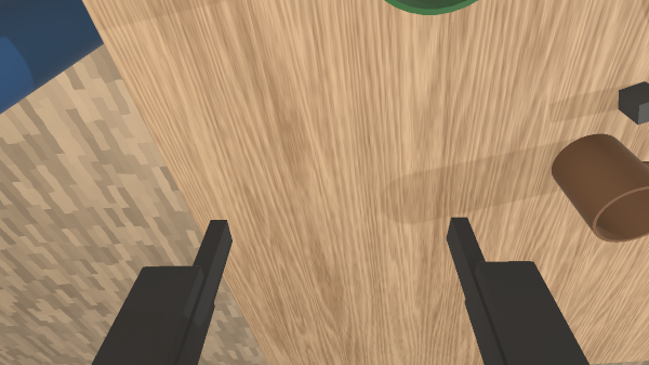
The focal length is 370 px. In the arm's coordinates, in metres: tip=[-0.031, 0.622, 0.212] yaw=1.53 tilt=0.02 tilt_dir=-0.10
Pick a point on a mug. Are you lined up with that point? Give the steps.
Mug: pixel (612, 177)
Spot straight below the gripper: (338, 29)
Error right in the image ≈ 0.234 m
Error up in the image ≈ -0.106 m
Image right, in the arm's axes = (cos(yaw), sin(yaw)) = (cos(1.53), sin(1.53)) = (0.041, 0.999)
Image up, in the arm's axes = (-sin(yaw), cos(yaw)) = (-0.999, 0.041)
Move = error right × image right + error up × image up = 0.234 × (0.041, 0.999) + (-0.106) × (-0.999, 0.041) = (0.115, 0.229) m
Target = tip + move = (-0.031, 0.622) + (0.115, 0.229) = (0.084, 0.851) m
Length of the move = √(0.115² + 0.229²) = 0.256 m
Lined up (within 0.02 m)? 0.256 ≥ 0.02, so no
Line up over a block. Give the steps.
Block: pixel (643, 103)
Spot straight below the gripper: (338, 29)
Error right in the image ≈ 0.253 m
Error up in the image ≈ -0.052 m
Image right, in the arm's axes = (cos(yaw), sin(yaw)) = (cos(1.53), sin(1.53)) = (0.041, 0.999)
Image up, in the arm's axes = (-sin(yaw), cos(yaw)) = (-0.999, 0.041)
Move = error right × image right + error up × image up = 0.253 × (0.041, 0.999) + (-0.052) × (-0.999, 0.041) = (0.062, 0.251) m
Target = tip + move = (-0.031, 0.622) + (0.062, 0.251) = (0.031, 0.873) m
Length of the move = √(0.062² + 0.251²) = 0.259 m
Lined up before moving (within 0.02 m)? 0.259 ≥ 0.02, so no
